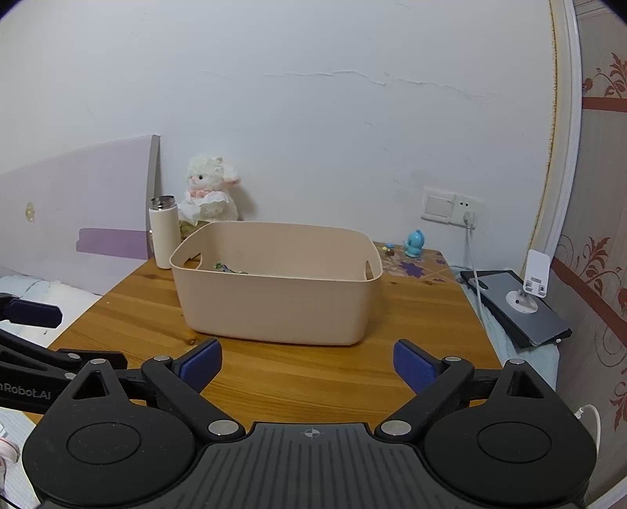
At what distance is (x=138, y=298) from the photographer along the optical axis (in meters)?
0.49

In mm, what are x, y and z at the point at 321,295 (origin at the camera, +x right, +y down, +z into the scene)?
(13, 25, 361)

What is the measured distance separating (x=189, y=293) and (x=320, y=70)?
634 mm

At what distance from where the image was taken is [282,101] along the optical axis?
0.67 m

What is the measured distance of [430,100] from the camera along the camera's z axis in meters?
0.62

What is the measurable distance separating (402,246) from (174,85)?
83.2 cm

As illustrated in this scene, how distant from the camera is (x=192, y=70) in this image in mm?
640

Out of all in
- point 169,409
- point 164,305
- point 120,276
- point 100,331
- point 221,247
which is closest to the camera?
point 169,409

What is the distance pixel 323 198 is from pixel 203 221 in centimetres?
32.5

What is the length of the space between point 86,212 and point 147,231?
0.30m

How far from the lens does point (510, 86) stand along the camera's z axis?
542 millimetres

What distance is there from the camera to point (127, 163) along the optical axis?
730 mm

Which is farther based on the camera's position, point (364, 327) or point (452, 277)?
point (452, 277)

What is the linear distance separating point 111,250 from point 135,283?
0.43 meters

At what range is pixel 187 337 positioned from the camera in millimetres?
413

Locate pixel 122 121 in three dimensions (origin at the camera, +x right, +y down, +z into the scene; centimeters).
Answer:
(-62.7, -51.1, 72.5)

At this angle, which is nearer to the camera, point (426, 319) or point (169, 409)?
point (169, 409)

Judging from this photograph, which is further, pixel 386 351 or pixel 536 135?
pixel 536 135

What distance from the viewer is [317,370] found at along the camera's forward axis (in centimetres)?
38.0

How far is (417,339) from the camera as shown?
17.45 inches

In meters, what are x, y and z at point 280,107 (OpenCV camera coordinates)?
(-0.080, -0.442, 0.678)

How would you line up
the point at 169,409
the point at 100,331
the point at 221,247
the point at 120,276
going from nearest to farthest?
1. the point at 169,409
2. the point at 100,331
3. the point at 221,247
4. the point at 120,276

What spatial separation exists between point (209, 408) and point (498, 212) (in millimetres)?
899
